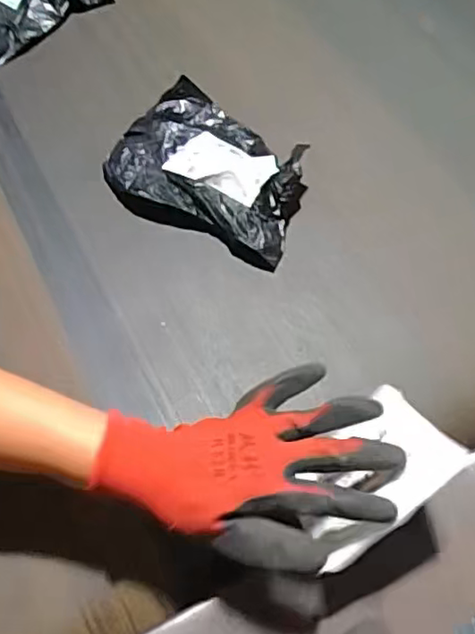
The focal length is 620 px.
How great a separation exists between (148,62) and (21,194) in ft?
0.811

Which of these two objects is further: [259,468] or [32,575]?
[32,575]

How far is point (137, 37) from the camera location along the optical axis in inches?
31.46

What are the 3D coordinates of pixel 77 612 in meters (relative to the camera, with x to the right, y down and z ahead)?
(-0.123, 0.227, 0.473)

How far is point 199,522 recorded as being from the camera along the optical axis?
0.393 metres

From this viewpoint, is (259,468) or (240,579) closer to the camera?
(259,468)

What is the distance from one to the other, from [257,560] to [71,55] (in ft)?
2.143

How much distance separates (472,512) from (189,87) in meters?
0.520

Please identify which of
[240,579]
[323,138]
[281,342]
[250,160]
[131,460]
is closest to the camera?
[131,460]

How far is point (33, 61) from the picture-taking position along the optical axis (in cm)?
76.2

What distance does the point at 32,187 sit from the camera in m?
0.668

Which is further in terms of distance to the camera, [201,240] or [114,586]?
[201,240]

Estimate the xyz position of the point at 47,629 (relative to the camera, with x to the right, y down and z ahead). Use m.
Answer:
(-0.145, 0.239, 0.470)

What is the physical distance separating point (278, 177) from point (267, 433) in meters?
0.306

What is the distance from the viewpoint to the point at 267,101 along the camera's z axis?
92.6cm

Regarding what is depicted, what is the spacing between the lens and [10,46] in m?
0.769

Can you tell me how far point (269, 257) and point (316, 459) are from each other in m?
0.252

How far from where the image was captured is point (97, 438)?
414 millimetres

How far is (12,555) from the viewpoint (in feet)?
1.594

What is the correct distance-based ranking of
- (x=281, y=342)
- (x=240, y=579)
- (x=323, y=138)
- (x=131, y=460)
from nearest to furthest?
(x=131, y=460), (x=240, y=579), (x=281, y=342), (x=323, y=138)

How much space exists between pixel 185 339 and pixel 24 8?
0.518 metres

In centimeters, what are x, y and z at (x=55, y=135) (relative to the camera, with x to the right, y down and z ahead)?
(-20.9, -20.8, 69.9)

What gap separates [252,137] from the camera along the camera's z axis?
0.691 metres
